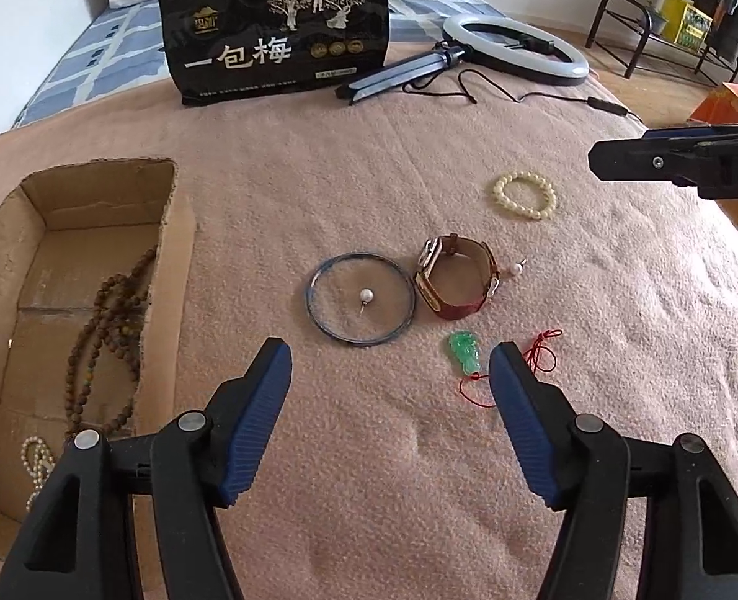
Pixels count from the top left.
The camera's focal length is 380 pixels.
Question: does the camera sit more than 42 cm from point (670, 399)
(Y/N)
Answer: N.

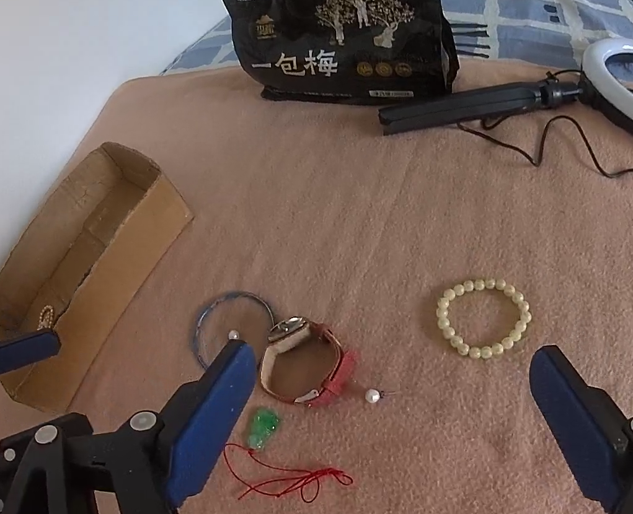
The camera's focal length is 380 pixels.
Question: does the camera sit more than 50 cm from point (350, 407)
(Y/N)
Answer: N.

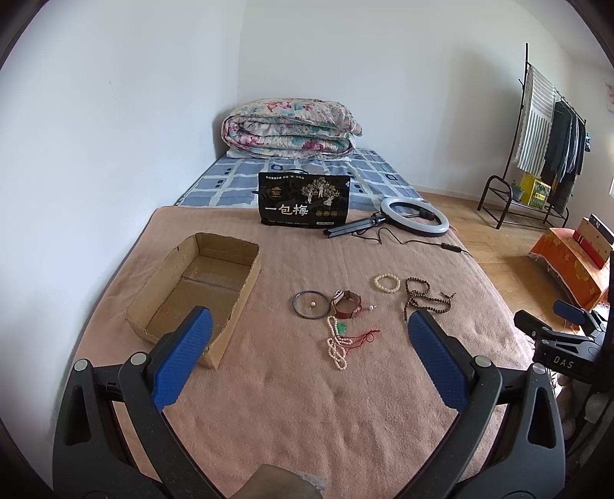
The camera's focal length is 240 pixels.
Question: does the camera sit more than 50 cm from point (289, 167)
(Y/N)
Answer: Y.

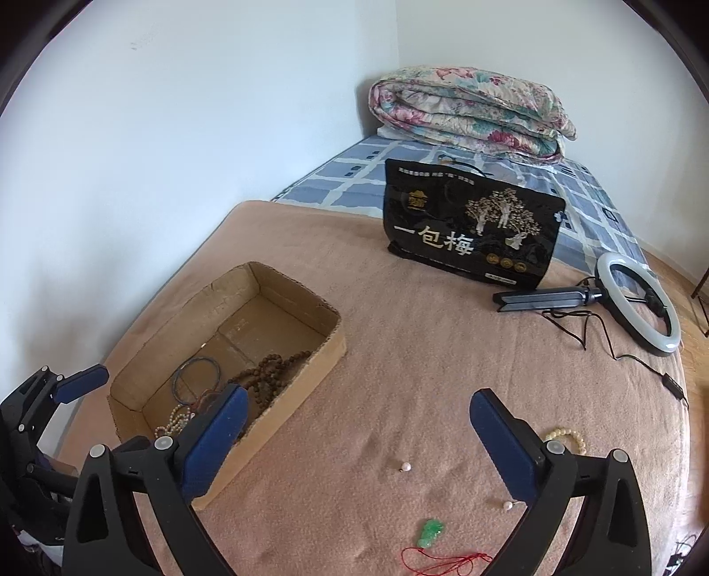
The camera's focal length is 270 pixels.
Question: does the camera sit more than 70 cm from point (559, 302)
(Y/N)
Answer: N.

